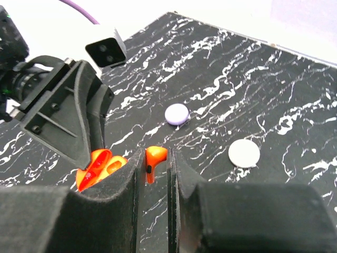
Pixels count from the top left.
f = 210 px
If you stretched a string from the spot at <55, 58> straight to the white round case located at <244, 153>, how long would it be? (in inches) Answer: About 12.0 in.
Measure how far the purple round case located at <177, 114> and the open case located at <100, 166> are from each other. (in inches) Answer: About 9.7 in.
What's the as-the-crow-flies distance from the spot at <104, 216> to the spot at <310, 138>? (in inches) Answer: About 15.3 in.
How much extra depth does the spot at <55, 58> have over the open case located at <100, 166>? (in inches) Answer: About 1.8 in.
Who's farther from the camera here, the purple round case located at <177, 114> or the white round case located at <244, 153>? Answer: The purple round case.
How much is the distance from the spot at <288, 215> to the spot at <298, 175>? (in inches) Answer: About 13.4 in.
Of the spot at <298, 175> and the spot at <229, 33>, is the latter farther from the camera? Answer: Yes.
